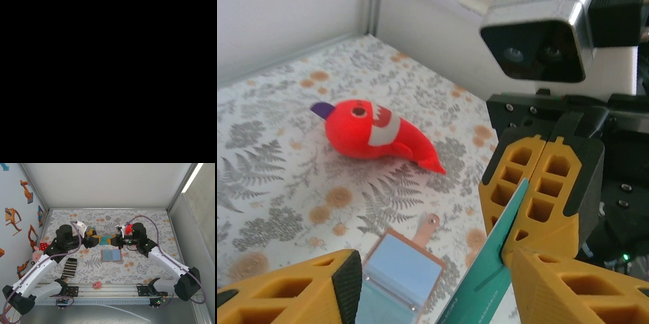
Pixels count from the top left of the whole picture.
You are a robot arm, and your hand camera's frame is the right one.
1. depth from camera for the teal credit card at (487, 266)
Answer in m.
0.121
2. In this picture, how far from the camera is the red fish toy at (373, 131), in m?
0.422
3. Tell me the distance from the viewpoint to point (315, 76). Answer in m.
0.604
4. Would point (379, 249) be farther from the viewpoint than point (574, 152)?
Yes
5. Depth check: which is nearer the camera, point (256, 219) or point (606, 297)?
point (606, 297)
